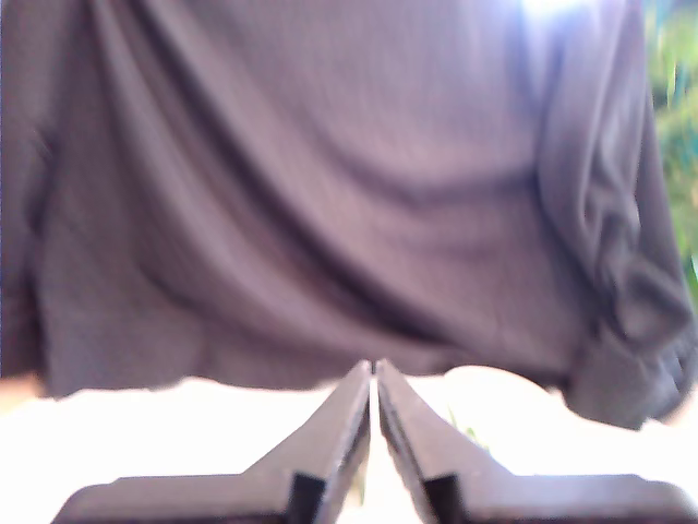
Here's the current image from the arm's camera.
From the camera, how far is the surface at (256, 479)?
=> The camera sees the surface at (256, 479) at a depth of 5.9 cm.
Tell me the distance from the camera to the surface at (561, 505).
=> From the viewpoint of this photo, the surface at (561, 505) is 5.2 cm away.
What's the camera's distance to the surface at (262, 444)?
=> From the viewpoint of this photo, the surface at (262, 444) is 39.3 cm away.
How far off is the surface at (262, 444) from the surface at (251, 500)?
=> The real-world distance between the surface at (251, 500) and the surface at (262, 444) is approximately 36.4 cm.
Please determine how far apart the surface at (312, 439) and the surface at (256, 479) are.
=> A straight line from the surface at (312, 439) to the surface at (256, 479) would be 3.3 cm long.
